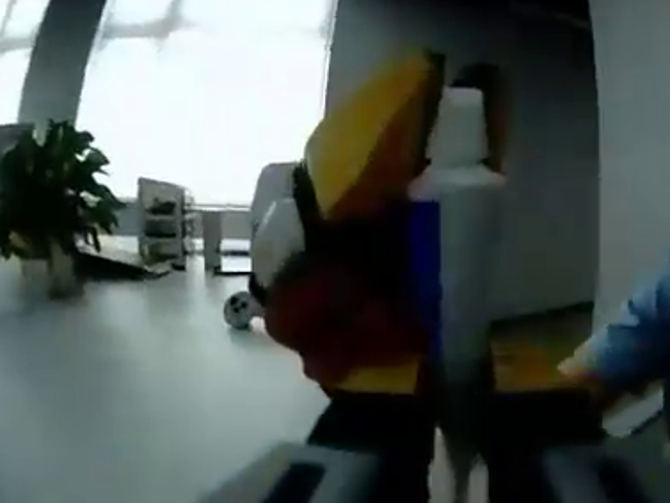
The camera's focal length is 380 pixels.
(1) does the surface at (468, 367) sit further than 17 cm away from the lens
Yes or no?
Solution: No
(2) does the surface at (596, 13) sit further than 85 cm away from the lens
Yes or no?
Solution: Yes
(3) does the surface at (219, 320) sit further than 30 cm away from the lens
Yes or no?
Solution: Yes
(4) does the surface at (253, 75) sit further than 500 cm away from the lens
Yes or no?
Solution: No
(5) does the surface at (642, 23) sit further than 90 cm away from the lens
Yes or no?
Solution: Yes
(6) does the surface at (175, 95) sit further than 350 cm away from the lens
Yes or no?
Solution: No
